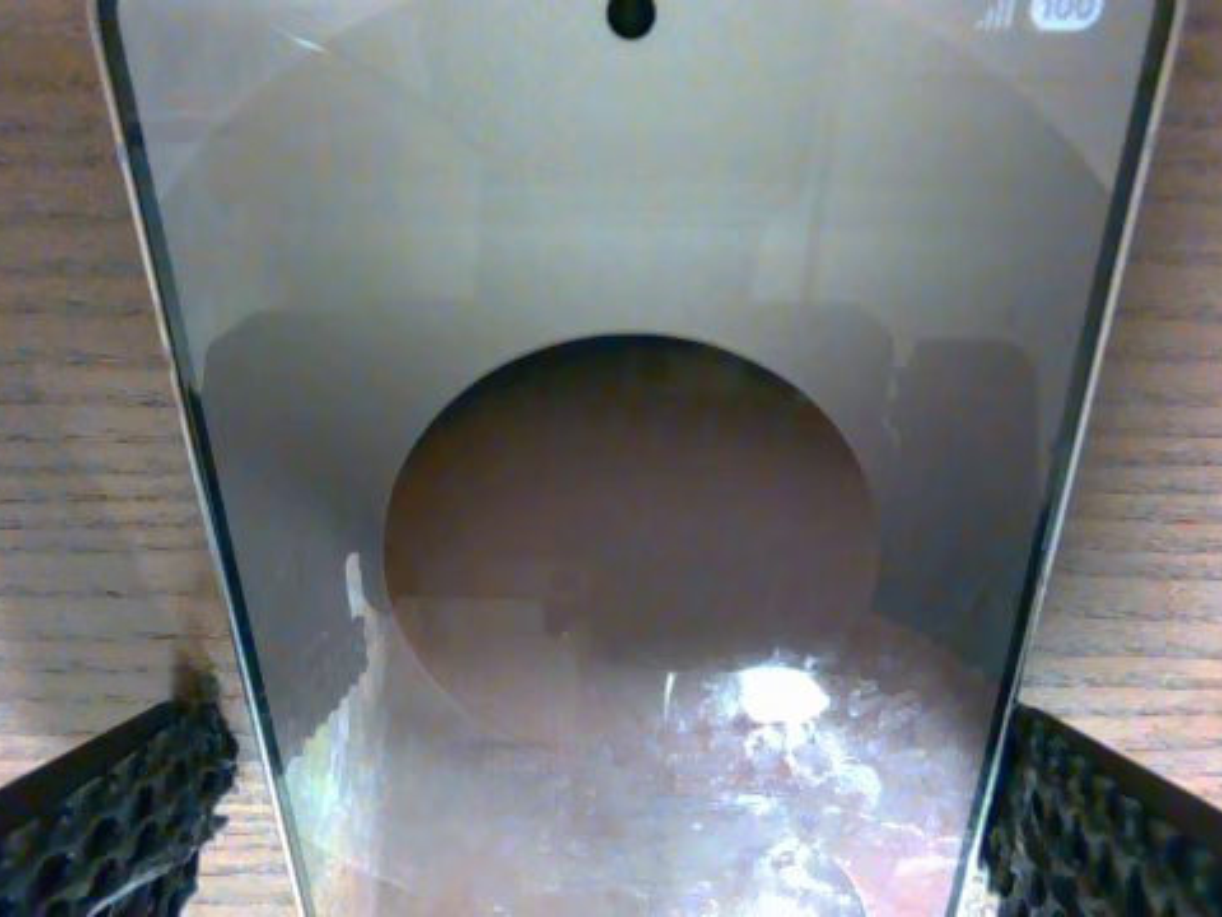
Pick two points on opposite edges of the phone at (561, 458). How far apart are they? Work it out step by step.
True span ~ 8.8 cm
Edge pixels: (194, 458), (1073, 458)
Apparent span = 1073 - 194 = 879 px
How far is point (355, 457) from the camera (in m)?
0.082
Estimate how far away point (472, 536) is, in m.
0.085
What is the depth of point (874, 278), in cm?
7.5
